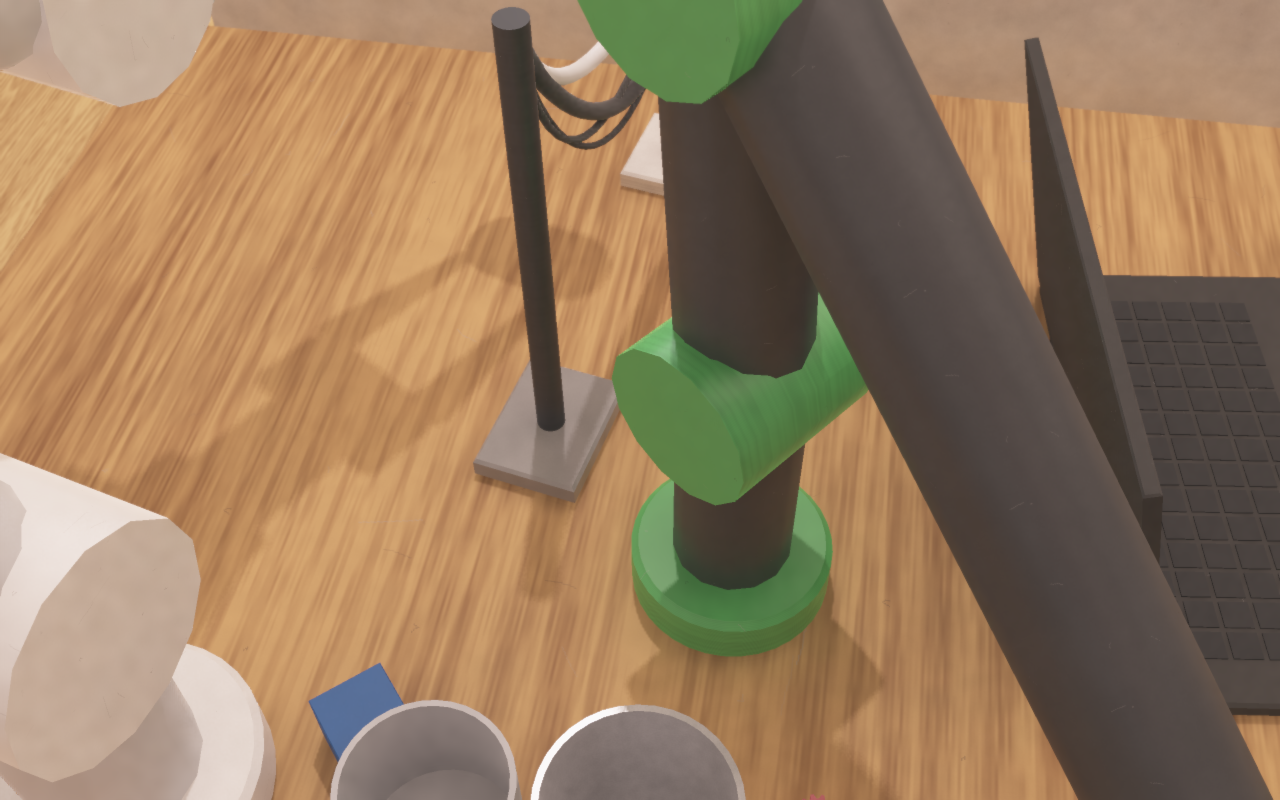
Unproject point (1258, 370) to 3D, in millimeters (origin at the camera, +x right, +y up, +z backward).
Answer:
(390, 19, -829)

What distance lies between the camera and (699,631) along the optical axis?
0.70 metres

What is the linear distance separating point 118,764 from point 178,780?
0.05 metres

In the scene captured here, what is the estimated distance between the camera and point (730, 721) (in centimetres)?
69.6

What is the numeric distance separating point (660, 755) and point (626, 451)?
9.81 inches

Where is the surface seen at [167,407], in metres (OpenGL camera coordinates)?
(-0.301, -0.005, -0.836)

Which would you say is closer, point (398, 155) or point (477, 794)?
point (477, 794)

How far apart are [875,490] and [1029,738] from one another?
171 millimetres

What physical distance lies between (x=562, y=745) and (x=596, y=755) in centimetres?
3.1

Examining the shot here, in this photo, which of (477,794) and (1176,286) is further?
(1176,286)

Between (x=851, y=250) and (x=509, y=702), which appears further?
(x=509, y=702)

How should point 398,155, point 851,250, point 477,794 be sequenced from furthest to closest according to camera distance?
point 398,155 > point 477,794 > point 851,250

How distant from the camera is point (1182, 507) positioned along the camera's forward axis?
76.4 centimetres

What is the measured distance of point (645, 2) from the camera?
1.446 ft

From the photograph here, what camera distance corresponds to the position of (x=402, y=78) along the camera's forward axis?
104.9 centimetres

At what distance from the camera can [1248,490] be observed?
2.533ft

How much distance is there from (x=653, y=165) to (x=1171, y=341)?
0.38 metres

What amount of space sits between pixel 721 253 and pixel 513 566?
0.985 feet

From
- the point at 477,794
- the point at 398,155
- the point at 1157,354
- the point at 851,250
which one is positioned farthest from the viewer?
the point at 398,155

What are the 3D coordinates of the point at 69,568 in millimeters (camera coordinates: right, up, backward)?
(-205, -61, -473)

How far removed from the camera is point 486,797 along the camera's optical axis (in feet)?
2.19

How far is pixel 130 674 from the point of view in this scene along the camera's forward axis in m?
0.53

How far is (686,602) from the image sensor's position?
2.302 feet
